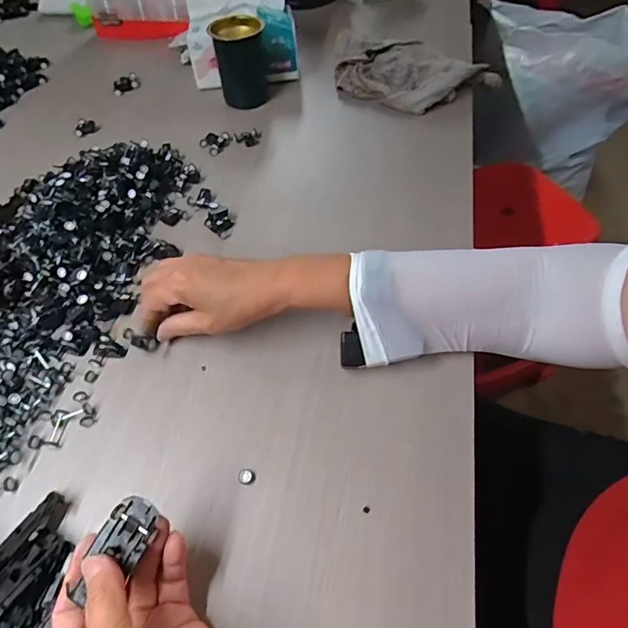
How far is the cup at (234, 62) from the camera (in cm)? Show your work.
Endpoints: (234, 14), (241, 109)
Physical size ≈ 13.9 cm
Size in the image = sqrt((241 - 234)^2 + (109 - 14)^2) = 95 px
Focal length ≈ 450 px
Depth = focal length * physical size / size in the image = 450 * 13.9 / 95 = 65.8 cm
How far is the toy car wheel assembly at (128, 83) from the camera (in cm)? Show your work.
Endpoints: (113, 89), (139, 78)
Physical size ≈ 4.6 cm
Size in the image = sqrt((139 - 113)^2 + (89 - 78)^2) = 28 px
Depth = focal length * physical size / size in the image = 450 * 4.6 / 28 = 73.9 cm
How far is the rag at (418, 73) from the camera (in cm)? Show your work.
Endpoints: (357, 44), (499, 85)
Physical size ≈ 21.6 cm
Size in the image = sqrt((499 - 357)^2 + (85 - 44)^2) = 148 px
Depth = focal length * physical size / size in the image = 450 * 21.6 / 148 = 65.7 cm
